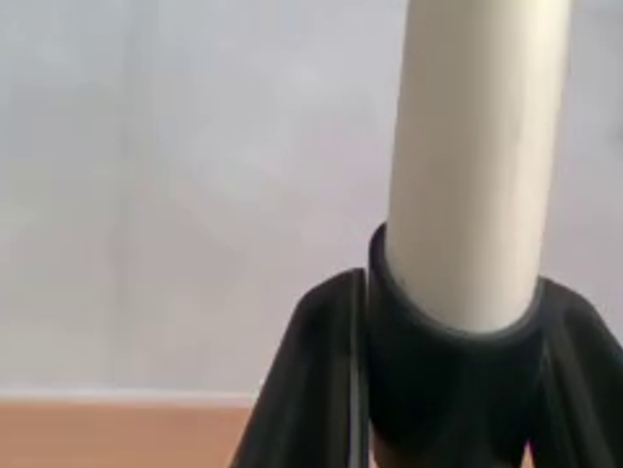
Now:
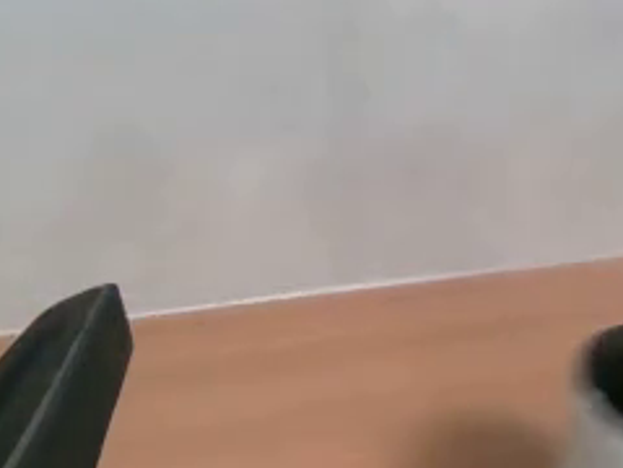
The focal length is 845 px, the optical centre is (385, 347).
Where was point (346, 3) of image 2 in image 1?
[141, 35]
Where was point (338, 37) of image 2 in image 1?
[125, 76]
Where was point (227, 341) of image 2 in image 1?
out of view
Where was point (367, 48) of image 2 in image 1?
[164, 98]
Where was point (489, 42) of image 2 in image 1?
[330, 125]
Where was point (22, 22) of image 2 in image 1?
out of view
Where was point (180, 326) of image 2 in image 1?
out of view
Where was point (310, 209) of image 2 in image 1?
[63, 284]
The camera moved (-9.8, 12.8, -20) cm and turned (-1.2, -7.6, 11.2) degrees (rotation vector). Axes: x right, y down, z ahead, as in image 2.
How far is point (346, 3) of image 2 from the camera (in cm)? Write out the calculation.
Match in image 1: (141, 35)
Lens distortion: small
Without the rotation = (141, 35) rotated by (1.2, 7.6, -11.2) degrees = (201, 67)
Shift in x = 201 - 346 = -145 px
Pixels from centre = 201 - 385 = -184 px
Depth = (focal length · move right - pixels from centre · move ahead) / shift = (845 · (-9.8) - (-184) · (-20)) / (-145) = (-8281 - 3680) / (-145) = -11961 / (-145) = 82.5 cm
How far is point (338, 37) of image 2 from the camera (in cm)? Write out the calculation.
Match in image 1: (125, 76)
Lens distortion: small
Without the rotation = (125, 76) rotated by (1.2, 7.6, -11.2) degrees = (194, 110)
Shift in x = 194 - 338 = -144 px
Pixels from centre = 194 - 385 = -191 px
Depth = (focal length · move right - pixels from centre · move ahead) / shift = (845 · (-9.8) - (-191) · (-20)) / (-144) = (-8281 - 3820) / (-144) = -12101 / (-144) = 84.0 cm
